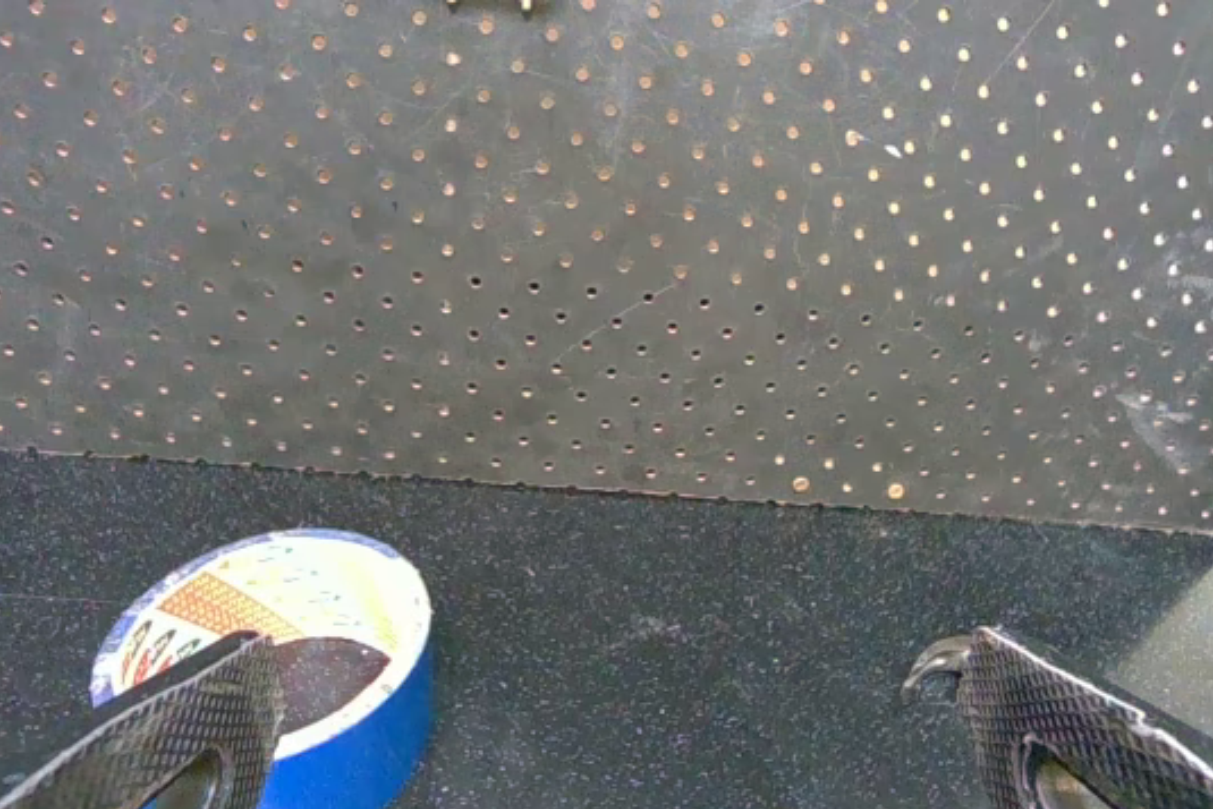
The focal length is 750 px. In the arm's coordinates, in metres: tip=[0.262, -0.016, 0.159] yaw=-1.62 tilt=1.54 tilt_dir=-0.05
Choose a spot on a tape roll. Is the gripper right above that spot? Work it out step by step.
Tape roll: at (318, 588)
Going straight down, the gripper lands: below the image
Gap right in the image ≈ -0.094 m
Gap up in the image ≈ 0.119 m
Image right, in the arm's axes = (cos(yaw), sin(yaw)) = (cos(-1.62), sin(-1.62)) = (-0.049, -0.999)
Image up, in the arm's axes = (-sin(yaw), cos(yaw)) = (0.999, -0.049)
Move = gap right × image right + gap up × image up = -0.094 × (-0.049, -0.999) + 0.119 × (0.999, -0.049) = (0.123, 0.088) m
Goal = tip + move = (0.262, -0.016) + (0.123, 0.088) = (0.385, 0.072) m
Distance to move = √(0.123² + 0.088²) = 0.151 m
Lined up (within 0.02 m)? 0.151 ≥ 0.02, so no
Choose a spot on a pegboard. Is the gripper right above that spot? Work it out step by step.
Pegboard: at (871, 252)
Going straight down, the gripper lands: below the image
Gap right in the image ≈ 0.105 m
Gap up in the image ≈ 0.242 m
Image right, in the arm's axes = (cos(yaw), sin(yaw)) = (cos(-1.62), sin(-1.62)) = (-0.049, -0.999)
Image up, in the arm's axes = (-sin(yaw), cos(yaw)) = (0.999, -0.049)
Move = gap right × image right + gap up × image up = 0.105 × (-0.049, -0.999) + 0.242 × (0.999, -0.049) = (0.237, -0.117) m
Goal = tip + move = (0.262, -0.016) + (0.237, -0.117) = (0.499, -0.133) m
Distance to move = √(0.237² + (-0.117)²) = 0.264 m
Lined up (within 0.02 m)? 0.264 ≥ 0.02, so no
